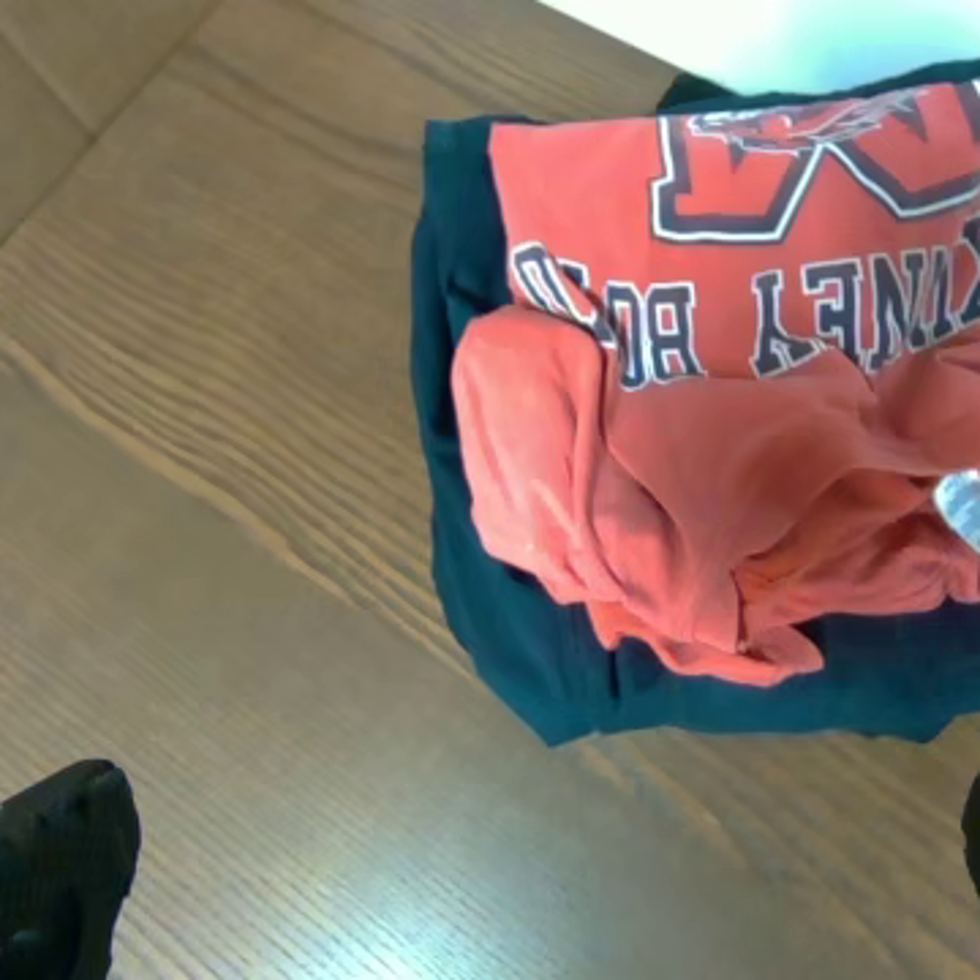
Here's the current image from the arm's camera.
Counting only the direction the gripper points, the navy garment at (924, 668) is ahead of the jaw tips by 8 inches.
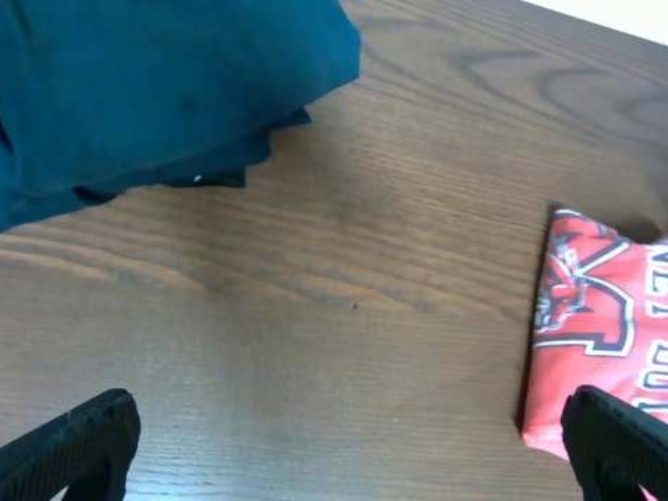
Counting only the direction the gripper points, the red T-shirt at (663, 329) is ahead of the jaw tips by 9 inches.
